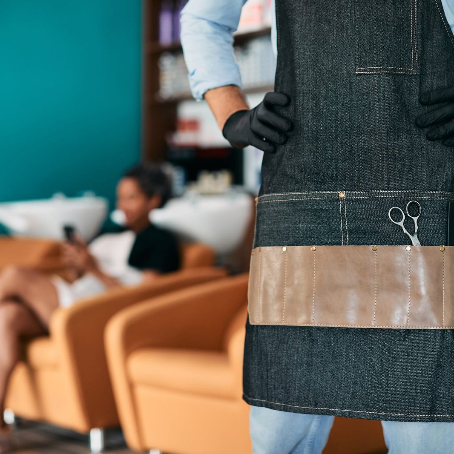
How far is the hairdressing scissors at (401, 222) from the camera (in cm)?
92.8
